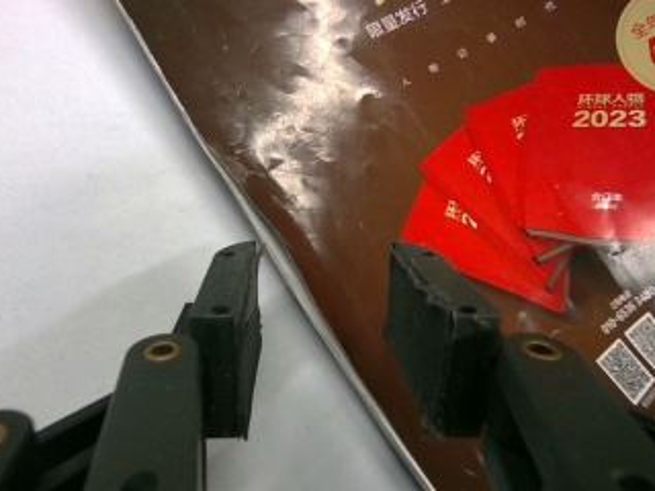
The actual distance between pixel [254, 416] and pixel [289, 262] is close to 4 cm.
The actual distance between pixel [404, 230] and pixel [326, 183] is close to 3 cm.
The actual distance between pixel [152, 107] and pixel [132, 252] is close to 6 cm.
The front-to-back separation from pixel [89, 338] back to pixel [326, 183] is 2 cm.
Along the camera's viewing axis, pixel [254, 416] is 11 cm out.
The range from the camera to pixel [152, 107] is 15 cm.
